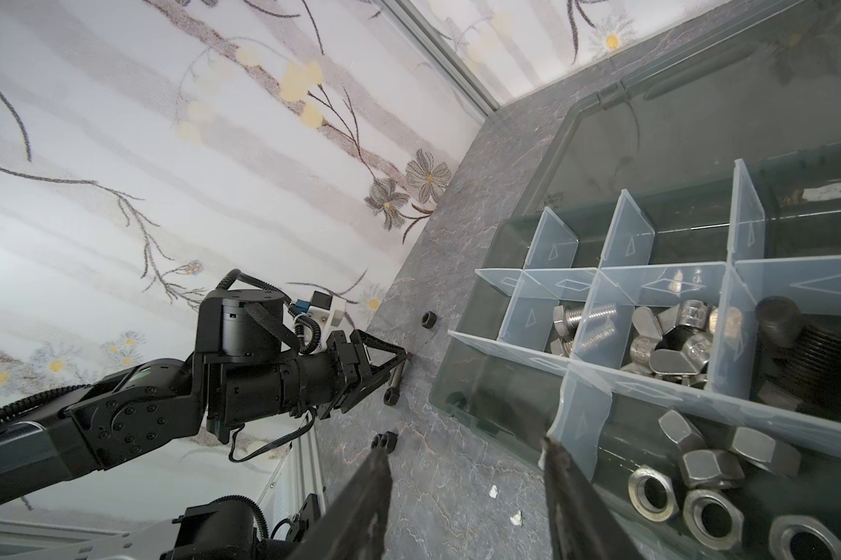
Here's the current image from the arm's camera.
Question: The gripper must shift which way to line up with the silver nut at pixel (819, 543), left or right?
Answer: right

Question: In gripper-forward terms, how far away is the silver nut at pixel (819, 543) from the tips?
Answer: 12 mm

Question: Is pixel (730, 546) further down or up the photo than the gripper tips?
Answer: down

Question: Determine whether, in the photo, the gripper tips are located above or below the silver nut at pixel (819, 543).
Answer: above

